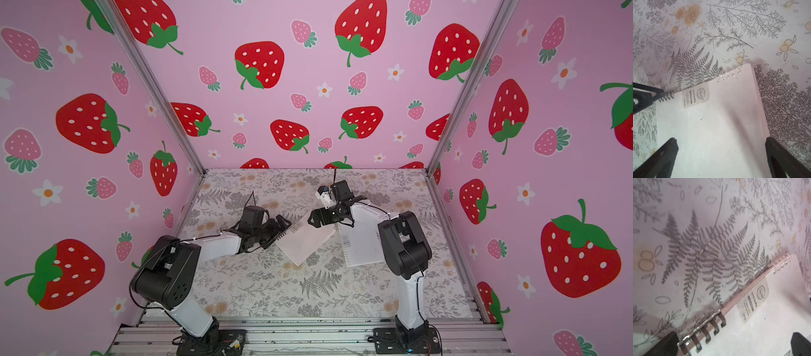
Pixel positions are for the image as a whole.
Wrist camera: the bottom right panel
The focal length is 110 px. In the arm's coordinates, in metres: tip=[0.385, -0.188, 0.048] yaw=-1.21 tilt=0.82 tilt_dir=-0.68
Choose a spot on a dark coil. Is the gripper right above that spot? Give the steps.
Dark coil: at (707, 336)
Going straight down, the gripper lands at: (717, 321)
Offset right in the picture ≈ -0.011 m
Offset up in the picture ≈ -0.011 m
Picture right, in the arm's axes = (cos(yaw), sin(yaw)) = (cos(-1.21), sin(-1.21)) = (0.353, -0.936)
Picture up, in the arm's axes = (-sin(yaw), cos(yaw)) = (0.936, 0.353)
Move = offset right × picture right + offset up × picture up = -0.011 × (0.353, -0.936) + (-0.011) × (0.936, 0.353) = (-0.014, 0.006) m
New position = tip + move = (0.385, -0.188) + (-0.014, 0.006) = (0.371, -0.182) m
Distance to move = √((-0.014)² + 0.006²) = 0.015 m
Lined up (within 0.02 m)? 0.015 < 0.02, so yes
